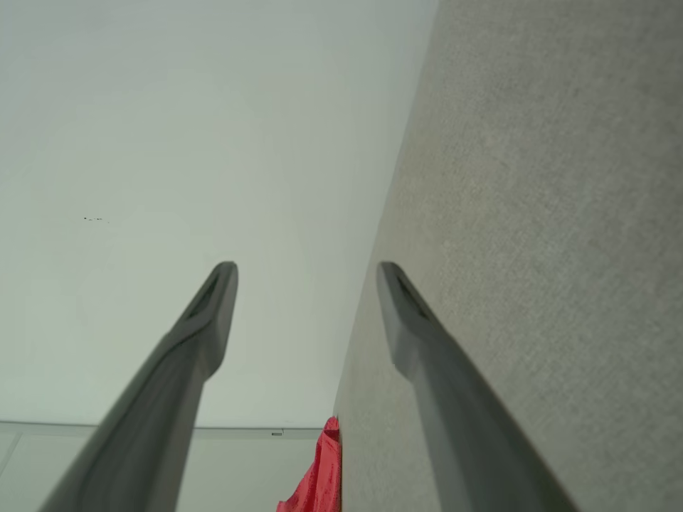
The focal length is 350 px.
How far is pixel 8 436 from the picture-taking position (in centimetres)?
89.0

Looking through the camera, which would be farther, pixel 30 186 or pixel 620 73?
pixel 30 186

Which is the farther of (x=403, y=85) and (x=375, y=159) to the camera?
(x=375, y=159)

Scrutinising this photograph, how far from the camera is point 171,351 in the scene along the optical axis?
74mm

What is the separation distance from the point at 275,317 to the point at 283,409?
0.409 meters

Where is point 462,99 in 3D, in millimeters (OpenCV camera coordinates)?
(90, -118, 269)

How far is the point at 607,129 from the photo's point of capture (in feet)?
0.509

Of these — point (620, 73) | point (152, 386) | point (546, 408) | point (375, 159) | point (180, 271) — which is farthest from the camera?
point (180, 271)

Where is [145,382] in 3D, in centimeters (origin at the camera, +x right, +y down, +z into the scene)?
(-4.0, 2.6, 6.6)

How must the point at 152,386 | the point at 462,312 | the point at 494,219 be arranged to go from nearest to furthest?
1. the point at 152,386
2. the point at 494,219
3. the point at 462,312

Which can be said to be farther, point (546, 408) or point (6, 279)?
point (6, 279)

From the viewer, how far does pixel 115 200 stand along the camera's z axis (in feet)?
2.020

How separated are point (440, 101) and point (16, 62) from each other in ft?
2.077

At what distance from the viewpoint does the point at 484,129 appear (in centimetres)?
23.6

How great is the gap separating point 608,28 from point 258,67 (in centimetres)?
48.0

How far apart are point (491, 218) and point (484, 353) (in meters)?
0.083

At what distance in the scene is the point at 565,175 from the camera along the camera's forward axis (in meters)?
0.175

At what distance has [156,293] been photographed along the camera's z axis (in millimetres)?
753

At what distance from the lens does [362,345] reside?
50.1cm

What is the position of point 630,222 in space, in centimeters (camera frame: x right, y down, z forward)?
(11.3, -1.3, 14.5)

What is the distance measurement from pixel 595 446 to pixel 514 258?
0.094 meters

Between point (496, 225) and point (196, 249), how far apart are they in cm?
62.3

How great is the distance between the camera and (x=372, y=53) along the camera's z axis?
53.0 centimetres
